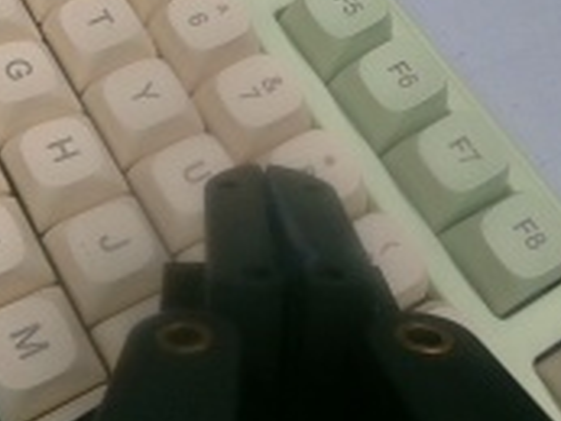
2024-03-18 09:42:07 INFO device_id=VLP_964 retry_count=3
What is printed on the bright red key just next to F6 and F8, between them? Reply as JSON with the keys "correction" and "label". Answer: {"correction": "The key between F6 and F8 is green, not bright red.", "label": "F7"}
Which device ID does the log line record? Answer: VLP_964
Distance of the surface at (536, 241) from camera < 5 centimeters? Answer: No.
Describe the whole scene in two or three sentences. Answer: A black two-fingered gripper reaches over a computer keyboard seen at an angle. The keyboard has cream letter and number keys, with green function keys set in a pale green frame. A plain pale bluish surface shows in the upper right corner.
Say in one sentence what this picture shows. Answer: It shows a close-up of a dark gripper held above a keyboard with pastel-coloured keys.
Now determine: the surface at (290, 208) or the surface at (264, 50), which is farther from the camera? Answer: The surface at (264, 50).
How far from the camera would you say the keyboard at (8, 63) is? Answer: Roughly 12.5 centimeters.
